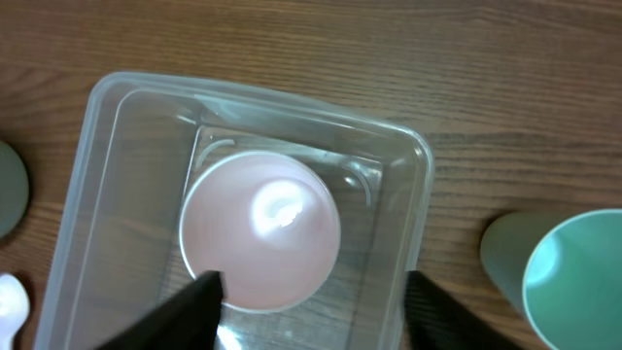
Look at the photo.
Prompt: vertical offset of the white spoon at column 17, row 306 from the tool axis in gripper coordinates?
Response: 15.1 centimeters down.

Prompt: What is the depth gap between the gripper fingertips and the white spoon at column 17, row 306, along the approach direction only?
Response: 12.9 centimeters.

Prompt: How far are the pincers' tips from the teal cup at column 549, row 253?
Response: 21.8 centimeters.

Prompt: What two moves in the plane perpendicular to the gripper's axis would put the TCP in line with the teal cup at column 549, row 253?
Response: 17.3 centimeters right / 7.4 centimeters down.

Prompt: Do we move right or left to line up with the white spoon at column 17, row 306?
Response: Left.

